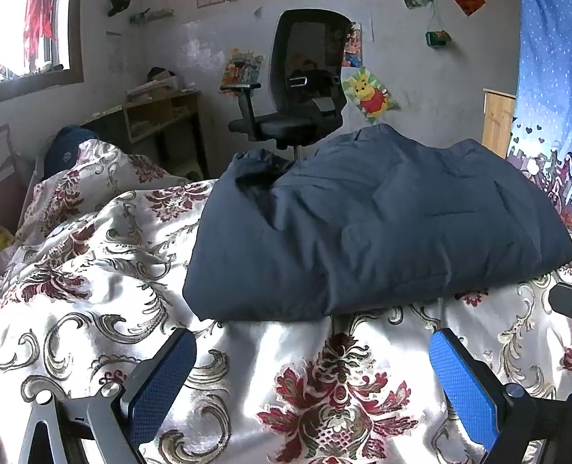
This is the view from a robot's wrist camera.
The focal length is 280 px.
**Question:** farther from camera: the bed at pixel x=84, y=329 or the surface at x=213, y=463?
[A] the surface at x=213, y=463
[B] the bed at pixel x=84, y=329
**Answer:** B

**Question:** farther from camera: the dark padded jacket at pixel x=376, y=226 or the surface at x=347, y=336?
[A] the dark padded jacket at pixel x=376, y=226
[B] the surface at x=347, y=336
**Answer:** B

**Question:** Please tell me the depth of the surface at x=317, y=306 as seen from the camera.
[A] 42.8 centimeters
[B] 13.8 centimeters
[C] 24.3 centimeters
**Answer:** C

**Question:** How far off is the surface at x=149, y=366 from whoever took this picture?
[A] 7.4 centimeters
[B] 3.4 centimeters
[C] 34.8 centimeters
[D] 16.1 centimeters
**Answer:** A

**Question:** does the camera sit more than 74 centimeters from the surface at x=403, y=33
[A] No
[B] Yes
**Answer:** B

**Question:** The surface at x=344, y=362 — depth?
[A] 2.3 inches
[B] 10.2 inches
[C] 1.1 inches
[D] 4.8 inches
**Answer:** B

